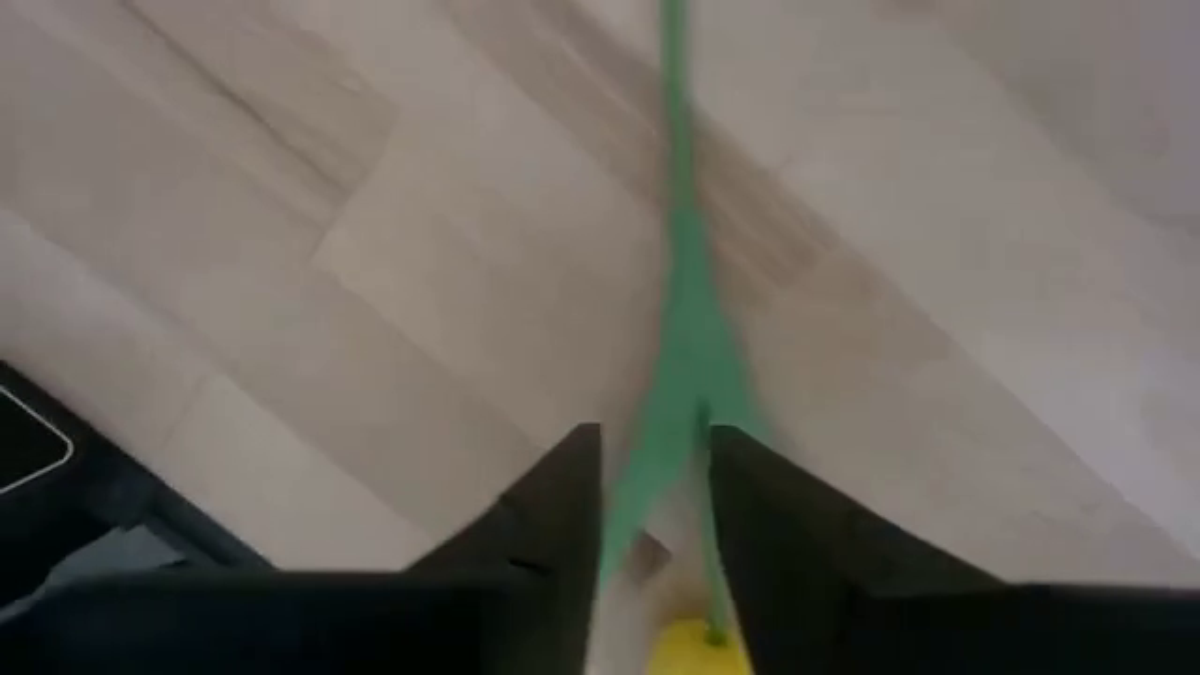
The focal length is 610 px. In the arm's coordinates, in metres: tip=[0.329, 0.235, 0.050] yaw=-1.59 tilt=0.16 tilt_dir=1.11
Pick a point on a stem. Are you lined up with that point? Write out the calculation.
Stem: at (679, 357)
Spot straight below the gripper: (672, 353)
Offset right in the image ≈ 0.002 m
Offset up in the image ≈ -0.001 m
Image right, in the arm's axes = (cos(yaw), sin(yaw)) = (cos(-1.59), sin(-1.59)) = (-0.019, -1.000)
Image up, in the arm's axes = (-sin(yaw), cos(yaw)) = (1.000, -0.019)
Move = offset right × image right + offset up × image up = 0.002 × (-0.019, -1.000) + (-0.001) × (1.000, -0.019) = (-0.001, -0.002) m
Goal = tip + move = (0.329, 0.235) + (-0.001, -0.002) = (0.328, 0.233) m
Distance to move = √((-0.001)² + (-0.002)²) = 0.002 m
Lined up (within 0.02 m)? 0.002 < 0.02, so yes
